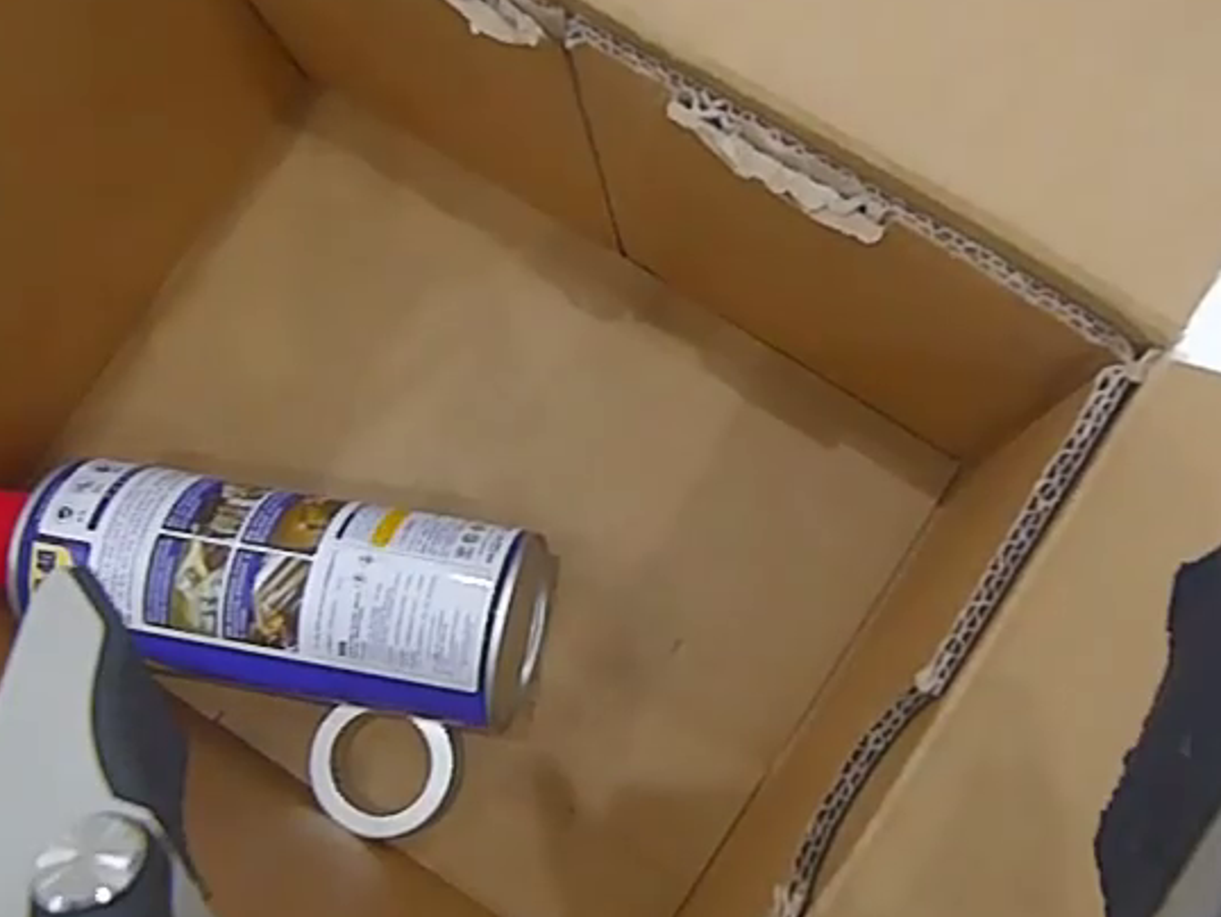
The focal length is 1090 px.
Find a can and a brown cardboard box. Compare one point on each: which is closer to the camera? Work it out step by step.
Can: at (341, 600), depth: about 32.5 cm
Brown cardboard box: at (602, 19), depth: about 24.4 cm
Comparison: 24.4 < 32.5
Answer: brown cardboard box
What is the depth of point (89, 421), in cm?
40.5
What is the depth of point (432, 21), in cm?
28.9
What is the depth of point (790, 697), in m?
0.38
